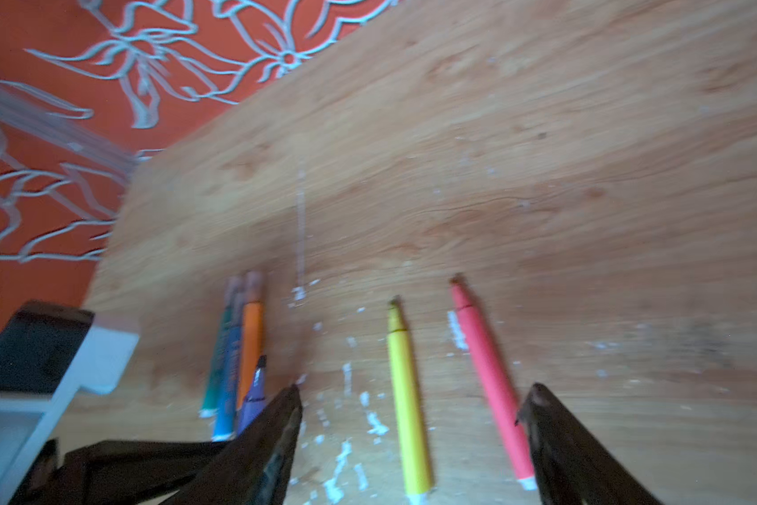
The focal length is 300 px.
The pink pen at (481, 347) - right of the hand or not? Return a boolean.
True
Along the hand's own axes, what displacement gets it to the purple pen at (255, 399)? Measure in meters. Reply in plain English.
The hand-frame displacement from the fingertips to the purple pen at (255, 399) is 0.106 m to the left, 0.102 m down and 0.073 m forward.
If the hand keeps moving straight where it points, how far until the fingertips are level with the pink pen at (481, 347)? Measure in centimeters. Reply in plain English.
The axial distance from the jaws to the pink pen at (481, 347) is 8.3 cm.
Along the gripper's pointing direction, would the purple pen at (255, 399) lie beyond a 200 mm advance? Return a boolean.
False
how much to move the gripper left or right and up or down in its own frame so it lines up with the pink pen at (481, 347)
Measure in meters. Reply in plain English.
In the end effector's frame, pointing the fingers straight at the pink pen at (481, 347) calls for a shift of 0.047 m to the right and 0.068 m down.
